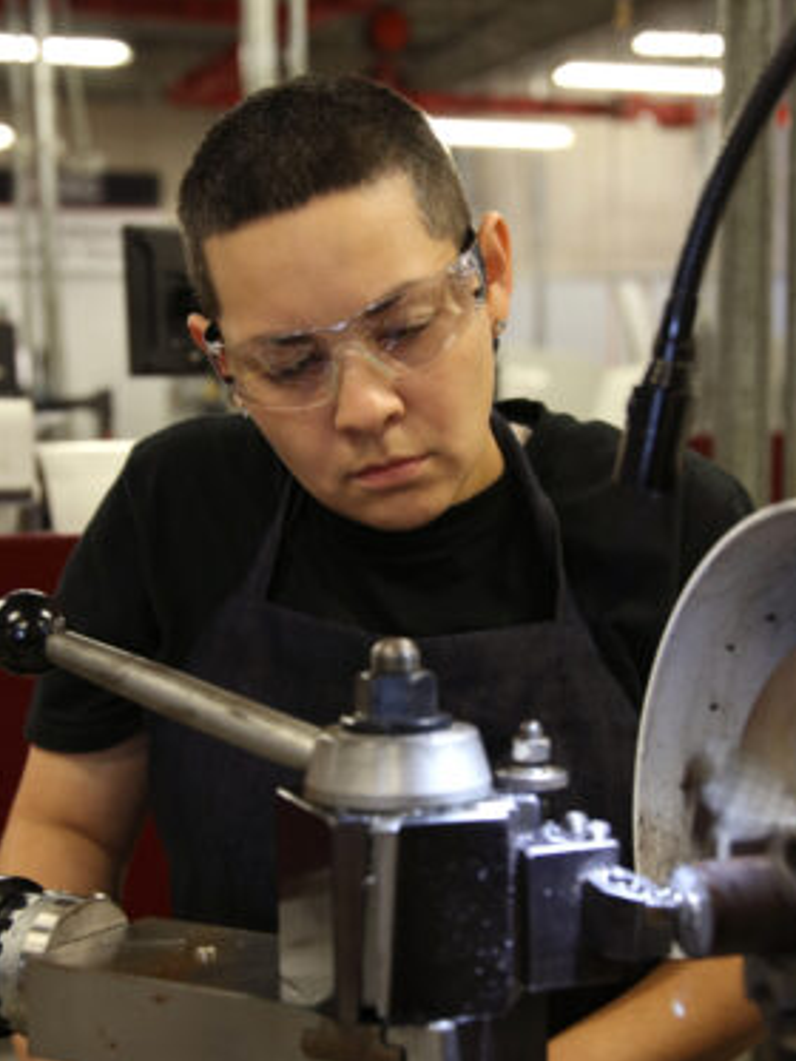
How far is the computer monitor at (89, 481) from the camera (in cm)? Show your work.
Edge pixels: (77, 440), (77, 536)
True size ≈ 13.6 cm
Apparent size = 536 - 440 = 96 px
Focal length ≈ 1550 px
Depth = focal length * true size / apparent size = 1550 * 13.6 / 96 = 219.6 cm
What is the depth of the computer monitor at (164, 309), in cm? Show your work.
Edge pixels: (159, 224), (168, 378)
True size ≈ 23.5 cm
Apparent size = sqrt((168 - 159)^2 + (378 - 224)^2) = 154 px
Depth = focal length * true size / apparent size = 1550 * 23.5 / 154 = 236.5 cm
